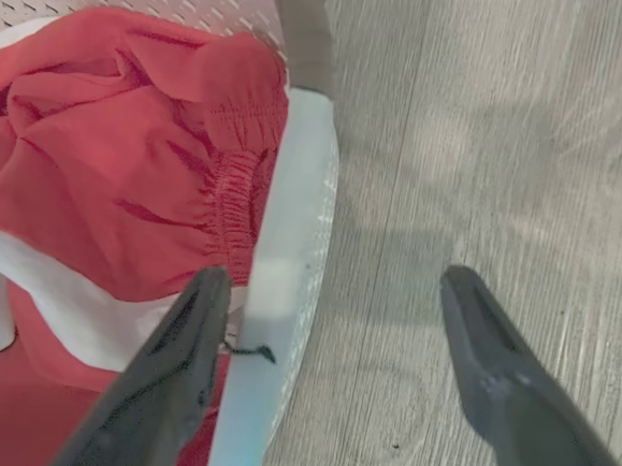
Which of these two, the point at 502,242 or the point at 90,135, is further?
the point at 502,242

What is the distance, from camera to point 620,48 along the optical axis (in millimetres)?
238

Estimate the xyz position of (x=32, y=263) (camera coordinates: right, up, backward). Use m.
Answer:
(-0.099, -0.011, -0.192)

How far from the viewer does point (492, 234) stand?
0.255 m

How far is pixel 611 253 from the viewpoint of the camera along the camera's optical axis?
0.244m

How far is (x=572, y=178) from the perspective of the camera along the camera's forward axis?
24.6 centimetres

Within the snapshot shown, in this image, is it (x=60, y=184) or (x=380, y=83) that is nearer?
(x=60, y=184)

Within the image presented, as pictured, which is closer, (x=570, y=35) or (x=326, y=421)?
(x=570, y=35)

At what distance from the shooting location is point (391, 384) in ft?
0.884

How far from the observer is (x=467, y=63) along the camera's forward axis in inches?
9.99

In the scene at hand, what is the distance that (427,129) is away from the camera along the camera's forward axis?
26.0cm

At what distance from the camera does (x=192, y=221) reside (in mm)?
208

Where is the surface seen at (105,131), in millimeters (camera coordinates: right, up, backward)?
(-79, 39, -205)

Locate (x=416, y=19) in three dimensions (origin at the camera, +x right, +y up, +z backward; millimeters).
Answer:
(53, 107, -258)

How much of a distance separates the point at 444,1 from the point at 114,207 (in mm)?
183

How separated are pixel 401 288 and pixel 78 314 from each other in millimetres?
147

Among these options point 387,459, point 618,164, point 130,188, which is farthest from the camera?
point 387,459

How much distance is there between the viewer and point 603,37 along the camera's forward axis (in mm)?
240

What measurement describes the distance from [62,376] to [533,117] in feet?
0.759

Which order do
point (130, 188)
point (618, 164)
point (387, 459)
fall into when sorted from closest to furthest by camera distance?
point (130, 188) → point (618, 164) → point (387, 459)

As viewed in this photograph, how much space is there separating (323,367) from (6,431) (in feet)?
0.460

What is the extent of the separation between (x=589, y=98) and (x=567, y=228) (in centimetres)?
6.3

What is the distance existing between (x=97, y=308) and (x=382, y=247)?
0.445 feet
